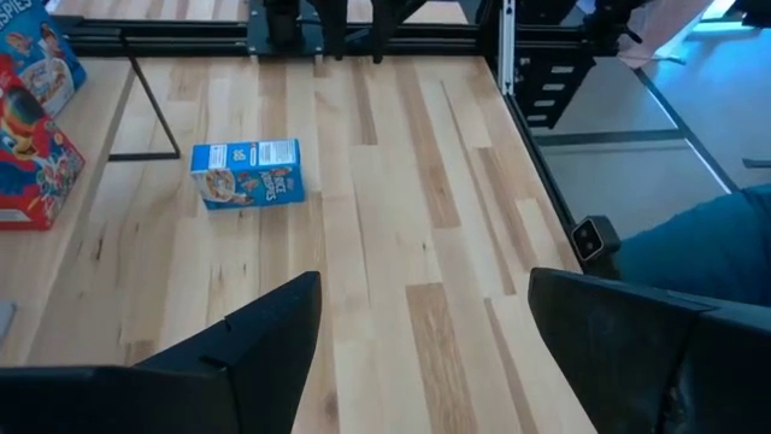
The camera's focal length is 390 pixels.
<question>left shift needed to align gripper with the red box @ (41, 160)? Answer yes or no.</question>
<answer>yes</answer>
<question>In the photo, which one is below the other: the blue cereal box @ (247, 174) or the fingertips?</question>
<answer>the fingertips</answer>
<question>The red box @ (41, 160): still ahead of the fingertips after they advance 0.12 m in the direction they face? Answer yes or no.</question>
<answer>yes</answer>
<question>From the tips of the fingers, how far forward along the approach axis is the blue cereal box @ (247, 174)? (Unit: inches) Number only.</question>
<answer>13.5</answer>
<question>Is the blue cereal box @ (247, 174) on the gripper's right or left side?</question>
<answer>left</answer>
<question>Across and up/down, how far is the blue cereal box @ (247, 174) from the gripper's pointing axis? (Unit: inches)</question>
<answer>left: 6.9 and down: 1.9</answer>
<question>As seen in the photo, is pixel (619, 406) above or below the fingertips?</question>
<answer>below</answer>
